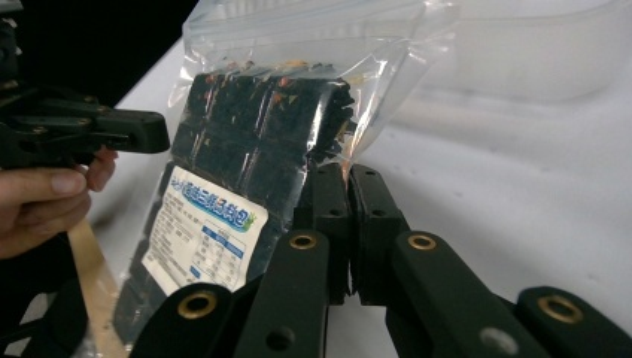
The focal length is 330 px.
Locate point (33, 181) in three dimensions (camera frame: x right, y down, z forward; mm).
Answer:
(-177, 2, 202)

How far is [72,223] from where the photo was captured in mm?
241

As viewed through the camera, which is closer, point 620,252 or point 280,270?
point 280,270

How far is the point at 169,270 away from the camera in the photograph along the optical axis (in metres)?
0.165

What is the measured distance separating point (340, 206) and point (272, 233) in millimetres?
38

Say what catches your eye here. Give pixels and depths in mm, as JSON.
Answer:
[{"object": "blocks", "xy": [246, 149], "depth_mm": 141}]

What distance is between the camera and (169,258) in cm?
16.7

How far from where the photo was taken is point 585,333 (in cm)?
4.9

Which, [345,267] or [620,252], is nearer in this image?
[345,267]

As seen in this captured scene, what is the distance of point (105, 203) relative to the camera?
31.4 centimetres

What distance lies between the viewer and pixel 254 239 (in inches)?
4.63

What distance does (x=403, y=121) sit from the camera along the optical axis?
18.1 cm

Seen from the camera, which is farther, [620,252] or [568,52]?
[568,52]

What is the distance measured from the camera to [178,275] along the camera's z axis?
159 millimetres

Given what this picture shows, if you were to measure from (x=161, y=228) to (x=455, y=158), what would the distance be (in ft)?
0.517

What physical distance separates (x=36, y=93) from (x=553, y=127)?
301 millimetres

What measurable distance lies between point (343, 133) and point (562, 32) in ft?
0.437

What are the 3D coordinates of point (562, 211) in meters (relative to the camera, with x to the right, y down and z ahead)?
(0.093, 0.012, 0.122)
